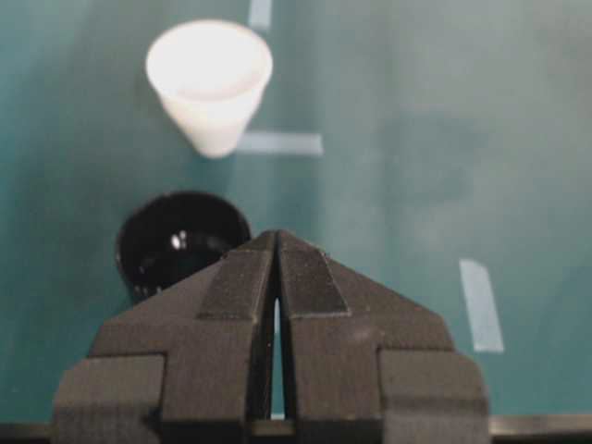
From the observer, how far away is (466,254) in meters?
0.39

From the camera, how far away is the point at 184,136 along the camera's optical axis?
436 millimetres

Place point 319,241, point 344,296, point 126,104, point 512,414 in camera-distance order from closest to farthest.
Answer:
point 344,296, point 512,414, point 319,241, point 126,104

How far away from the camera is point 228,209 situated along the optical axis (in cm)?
33.0

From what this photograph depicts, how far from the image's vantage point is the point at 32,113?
441 millimetres

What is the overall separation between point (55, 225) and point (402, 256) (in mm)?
230

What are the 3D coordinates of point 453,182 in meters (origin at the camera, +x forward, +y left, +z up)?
(0.425, -0.122, 0.026)

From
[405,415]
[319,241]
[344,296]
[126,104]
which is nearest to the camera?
[405,415]

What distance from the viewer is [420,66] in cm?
49.3

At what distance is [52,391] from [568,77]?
0.46m

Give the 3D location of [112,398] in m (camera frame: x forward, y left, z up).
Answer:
(0.072, 0.021, -0.022)

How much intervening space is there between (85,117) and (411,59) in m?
0.27

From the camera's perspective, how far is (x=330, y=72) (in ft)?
1.58

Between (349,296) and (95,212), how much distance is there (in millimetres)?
330

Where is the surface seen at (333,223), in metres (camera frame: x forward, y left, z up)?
(0.400, -0.033, -0.003)

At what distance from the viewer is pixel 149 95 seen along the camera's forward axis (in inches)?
18.01

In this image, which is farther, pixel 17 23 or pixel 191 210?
pixel 17 23

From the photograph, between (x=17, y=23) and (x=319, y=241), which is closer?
(x=319, y=241)

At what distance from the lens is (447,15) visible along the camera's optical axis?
1.749ft

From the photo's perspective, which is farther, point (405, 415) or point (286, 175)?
point (286, 175)

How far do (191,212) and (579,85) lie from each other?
35.2 centimetres

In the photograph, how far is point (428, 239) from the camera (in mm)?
396

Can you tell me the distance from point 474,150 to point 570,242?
3.75 inches
